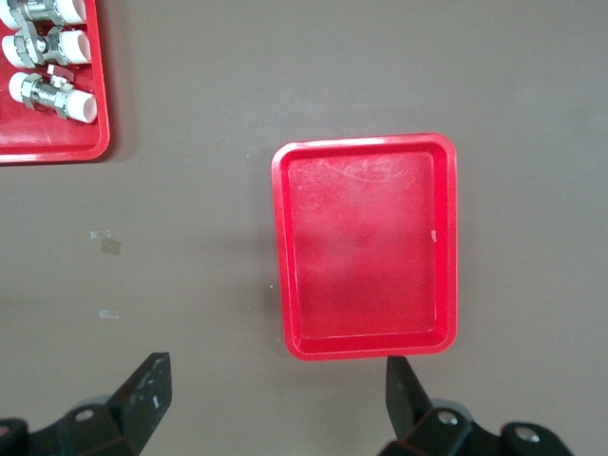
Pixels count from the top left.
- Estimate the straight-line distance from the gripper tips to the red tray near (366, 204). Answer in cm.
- 42.0 cm.
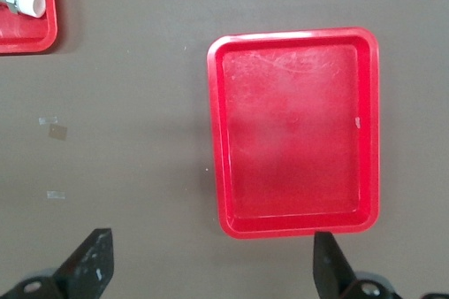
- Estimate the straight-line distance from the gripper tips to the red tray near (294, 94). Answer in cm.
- 42.0 cm.
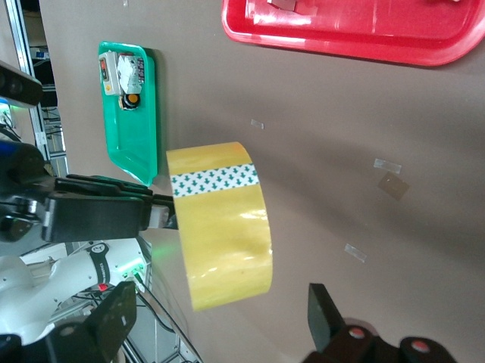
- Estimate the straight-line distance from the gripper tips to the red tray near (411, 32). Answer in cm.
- 30.6 cm.
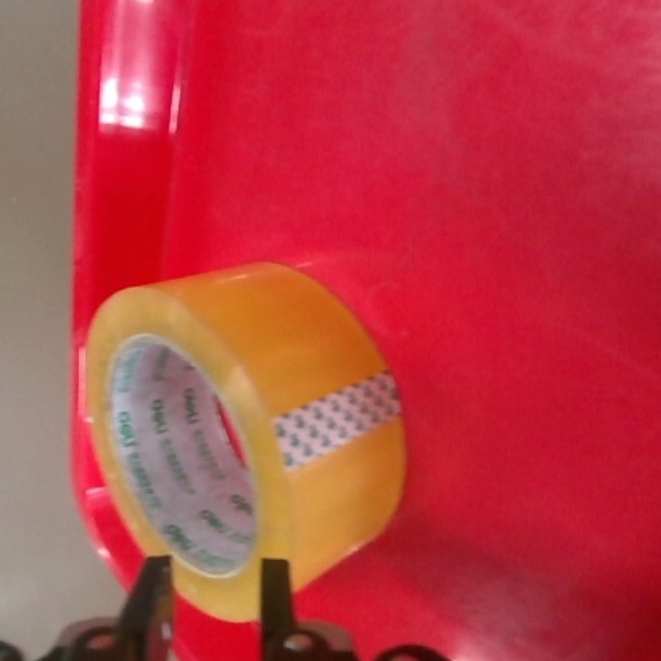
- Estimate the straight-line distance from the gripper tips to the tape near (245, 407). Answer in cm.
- 5.1 cm.
